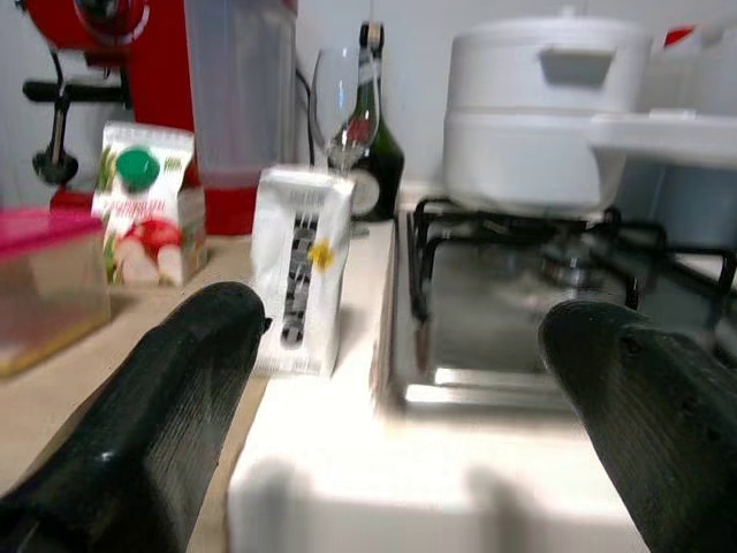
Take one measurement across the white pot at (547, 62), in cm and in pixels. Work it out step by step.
True span ~ 16.5 cm
Edges: (452, 62), (645, 63)
Span in pixels = sqrt((645 - 452)**2 + (63 - 62)**2) = 193 px
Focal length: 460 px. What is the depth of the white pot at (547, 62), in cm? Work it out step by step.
Depth = focal length * true span / span in pixels = 460 * 16.5 / 193 = 39.3 cm
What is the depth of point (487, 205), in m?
0.430
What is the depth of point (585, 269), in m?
0.316
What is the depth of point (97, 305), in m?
0.256
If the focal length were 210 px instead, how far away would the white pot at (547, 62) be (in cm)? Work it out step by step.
Depth = focal length * true span / span in pixels = 210 * 16.5 / 193 = 18.0 cm
